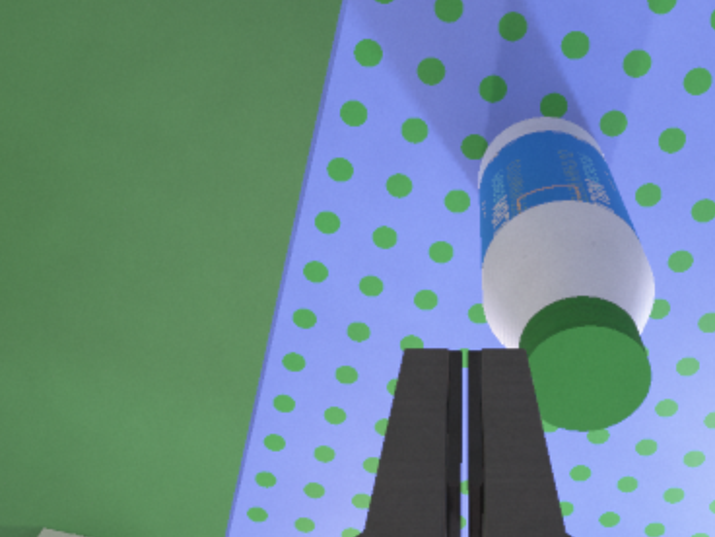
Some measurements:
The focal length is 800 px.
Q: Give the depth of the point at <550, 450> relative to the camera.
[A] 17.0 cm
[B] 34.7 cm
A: B
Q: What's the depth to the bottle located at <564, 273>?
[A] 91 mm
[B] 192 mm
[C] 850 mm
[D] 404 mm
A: B
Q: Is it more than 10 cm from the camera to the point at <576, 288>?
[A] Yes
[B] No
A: A
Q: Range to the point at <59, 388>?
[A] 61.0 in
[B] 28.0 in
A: A
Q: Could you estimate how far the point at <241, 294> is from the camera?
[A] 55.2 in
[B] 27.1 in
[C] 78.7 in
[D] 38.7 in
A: A
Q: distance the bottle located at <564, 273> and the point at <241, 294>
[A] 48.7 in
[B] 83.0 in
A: A
